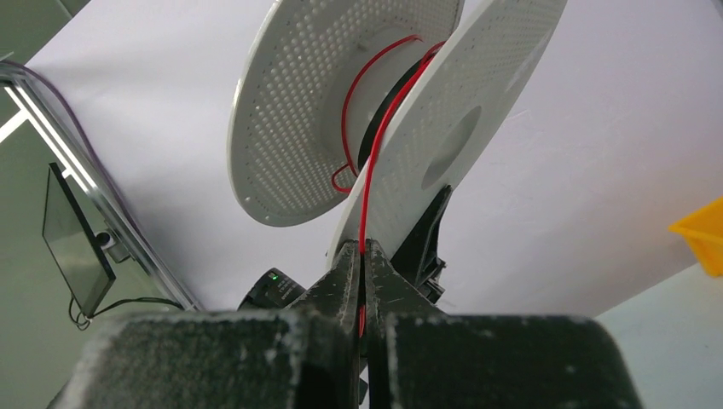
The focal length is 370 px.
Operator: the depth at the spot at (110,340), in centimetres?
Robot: It's 3.3 centimetres away.
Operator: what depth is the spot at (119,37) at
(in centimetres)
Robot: The spot at (119,37) sits about 65.7 centimetres away.
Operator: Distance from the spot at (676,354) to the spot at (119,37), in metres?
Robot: Around 0.975 metres, point to point.
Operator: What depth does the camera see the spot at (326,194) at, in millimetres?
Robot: The depth is 227 millimetres.
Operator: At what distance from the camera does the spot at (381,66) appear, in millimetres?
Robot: Estimated at 177 millimetres.
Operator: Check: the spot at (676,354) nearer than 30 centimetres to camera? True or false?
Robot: False.
